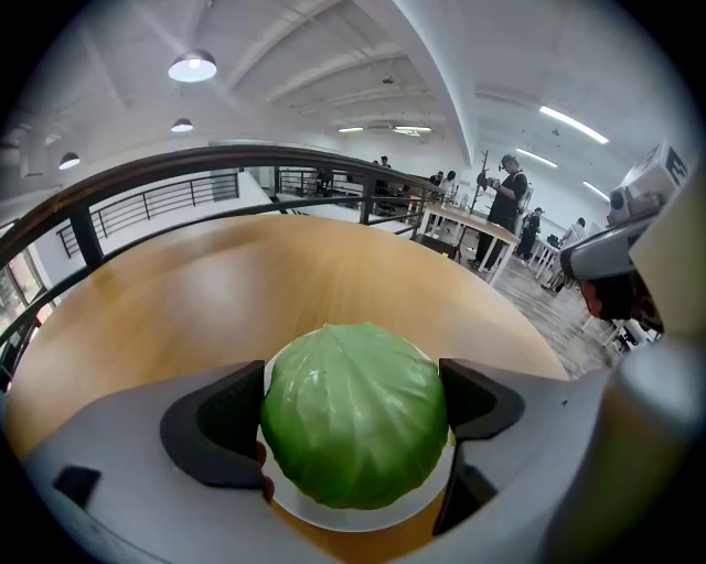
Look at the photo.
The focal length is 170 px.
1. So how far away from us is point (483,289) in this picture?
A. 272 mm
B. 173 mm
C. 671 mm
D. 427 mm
A. 272 mm
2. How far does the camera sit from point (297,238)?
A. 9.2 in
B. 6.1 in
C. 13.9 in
C. 13.9 in
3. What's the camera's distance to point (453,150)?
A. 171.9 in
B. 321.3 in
A. 171.9 in
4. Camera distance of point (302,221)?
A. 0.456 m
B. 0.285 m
A. 0.456 m
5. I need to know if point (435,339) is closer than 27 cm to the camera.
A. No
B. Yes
B. Yes
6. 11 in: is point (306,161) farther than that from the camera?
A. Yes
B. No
A. Yes
